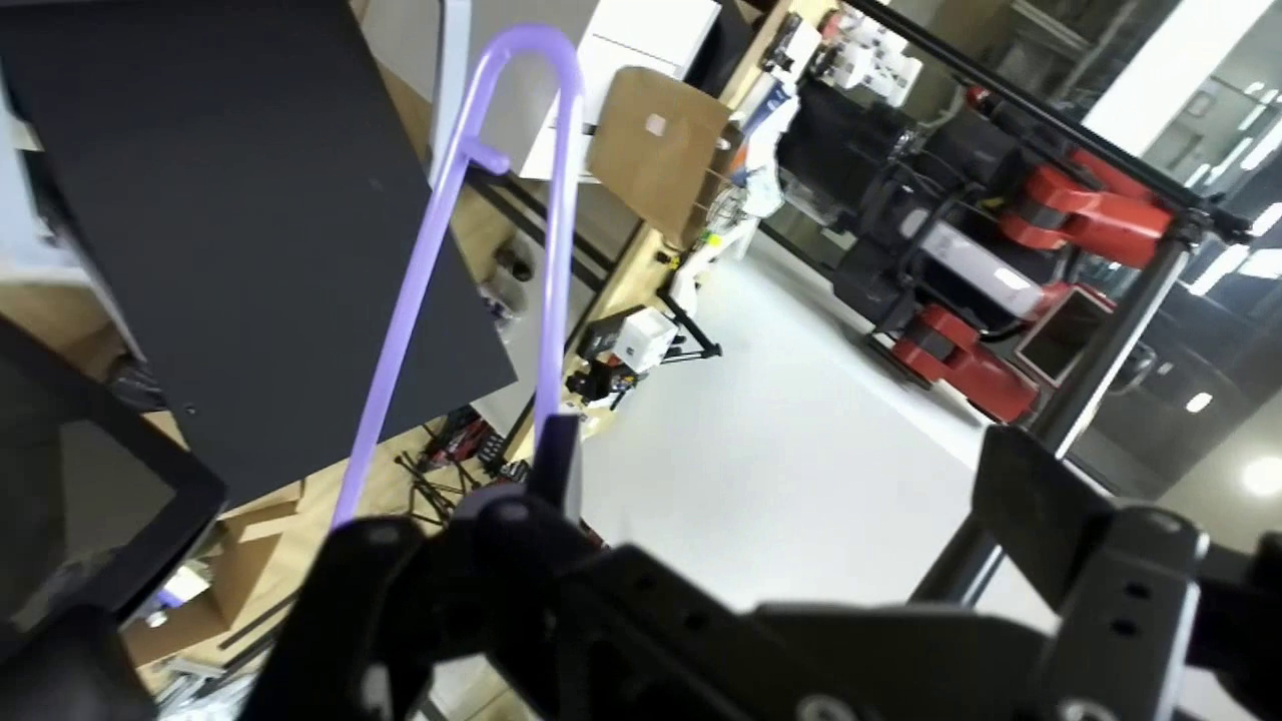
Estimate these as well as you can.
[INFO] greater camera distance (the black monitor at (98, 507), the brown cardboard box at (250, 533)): the brown cardboard box
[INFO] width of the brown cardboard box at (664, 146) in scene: 0.291 metres
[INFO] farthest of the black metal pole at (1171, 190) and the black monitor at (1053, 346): the black monitor
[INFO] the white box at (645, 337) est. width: 0.142 metres
